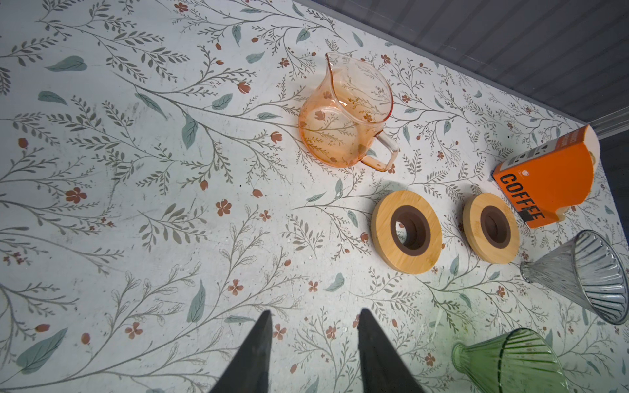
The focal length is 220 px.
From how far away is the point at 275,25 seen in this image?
328mm

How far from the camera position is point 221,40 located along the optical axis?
0.965ft

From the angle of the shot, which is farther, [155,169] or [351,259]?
[351,259]

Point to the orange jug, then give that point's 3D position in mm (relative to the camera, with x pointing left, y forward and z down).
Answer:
(344, 115), at (-29, 220, -75)

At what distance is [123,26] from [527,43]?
2.189 feet

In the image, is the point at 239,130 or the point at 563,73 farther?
the point at 563,73

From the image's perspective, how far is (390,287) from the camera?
0.28 m

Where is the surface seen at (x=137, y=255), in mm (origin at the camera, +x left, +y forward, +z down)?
(167, 207, 52)

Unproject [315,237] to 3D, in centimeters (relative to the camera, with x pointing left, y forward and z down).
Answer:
(-0.2, 26.6, 4.6)

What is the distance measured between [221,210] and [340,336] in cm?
18.6

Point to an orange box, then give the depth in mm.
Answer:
(545, 180), 341 mm

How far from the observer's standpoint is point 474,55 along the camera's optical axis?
46.1 cm

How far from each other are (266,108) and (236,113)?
39 mm

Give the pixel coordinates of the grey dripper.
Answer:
(585,272)

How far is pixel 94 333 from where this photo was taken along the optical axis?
0.18 metres

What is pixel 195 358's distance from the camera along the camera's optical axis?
0.661 feet

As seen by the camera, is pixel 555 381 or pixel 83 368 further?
pixel 555 381

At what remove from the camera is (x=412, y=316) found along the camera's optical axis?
0.28 m

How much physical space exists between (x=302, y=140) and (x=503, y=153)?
401 millimetres

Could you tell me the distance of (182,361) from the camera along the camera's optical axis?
19.8 centimetres
